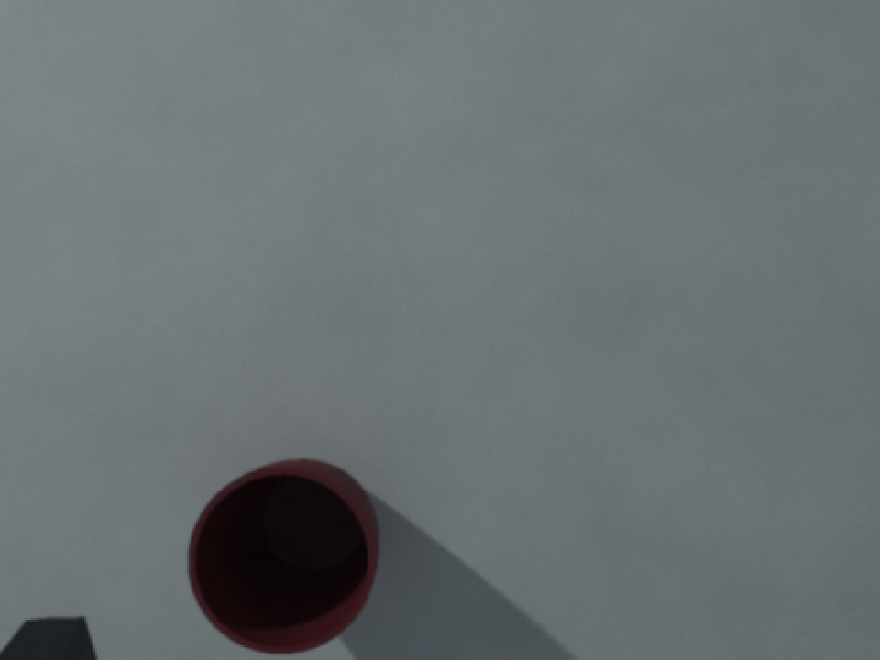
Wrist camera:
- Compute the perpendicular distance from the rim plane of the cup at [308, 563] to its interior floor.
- roughly 94 mm
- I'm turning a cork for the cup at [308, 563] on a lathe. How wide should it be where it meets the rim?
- roughly 65 mm
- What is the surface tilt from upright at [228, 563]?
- roughly 5°
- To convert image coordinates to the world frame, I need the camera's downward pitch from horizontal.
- roughly 89°
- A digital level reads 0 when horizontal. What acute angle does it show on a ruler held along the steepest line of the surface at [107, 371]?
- roughly 0°
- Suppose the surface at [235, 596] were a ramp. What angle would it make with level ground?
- roughly 87°
